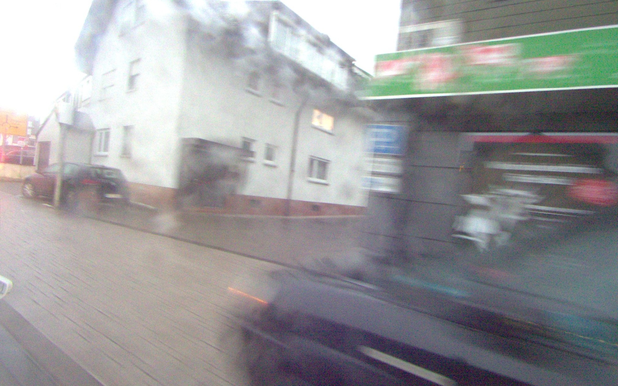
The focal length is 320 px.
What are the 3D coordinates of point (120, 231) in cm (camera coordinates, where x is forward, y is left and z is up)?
(742, 443, -68)

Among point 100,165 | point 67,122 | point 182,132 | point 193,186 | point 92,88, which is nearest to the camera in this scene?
point 67,122

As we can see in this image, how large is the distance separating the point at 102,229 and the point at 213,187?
5.50 m

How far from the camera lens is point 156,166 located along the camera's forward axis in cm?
1214

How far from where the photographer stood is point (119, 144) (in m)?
14.5

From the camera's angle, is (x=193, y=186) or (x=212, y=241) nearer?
(x=212, y=241)

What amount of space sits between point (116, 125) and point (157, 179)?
201 inches

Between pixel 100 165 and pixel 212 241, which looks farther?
pixel 100 165

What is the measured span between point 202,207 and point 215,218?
1.04 m

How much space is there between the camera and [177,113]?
37.0ft

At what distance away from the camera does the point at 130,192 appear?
1124 centimetres

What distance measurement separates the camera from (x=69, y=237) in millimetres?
6595

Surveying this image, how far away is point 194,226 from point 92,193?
12.2 feet

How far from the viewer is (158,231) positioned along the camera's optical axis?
26.4ft

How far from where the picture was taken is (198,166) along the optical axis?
1214 cm

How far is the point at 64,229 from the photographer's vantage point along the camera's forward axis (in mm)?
7102

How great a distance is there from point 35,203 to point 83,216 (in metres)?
3.20

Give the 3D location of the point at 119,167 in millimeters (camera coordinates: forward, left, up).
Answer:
(14457, 8695, 1510)

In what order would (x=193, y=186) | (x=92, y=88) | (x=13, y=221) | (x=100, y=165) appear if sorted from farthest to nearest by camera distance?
(x=92, y=88) → (x=100, y=165) → (x=193, y=186) → (x=13, y=221)

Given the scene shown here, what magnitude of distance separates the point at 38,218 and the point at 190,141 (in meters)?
4.89

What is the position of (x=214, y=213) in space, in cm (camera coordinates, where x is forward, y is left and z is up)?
(1232, 372, -43)

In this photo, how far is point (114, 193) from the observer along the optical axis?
10.6 meters

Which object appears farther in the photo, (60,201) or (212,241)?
(60,201)
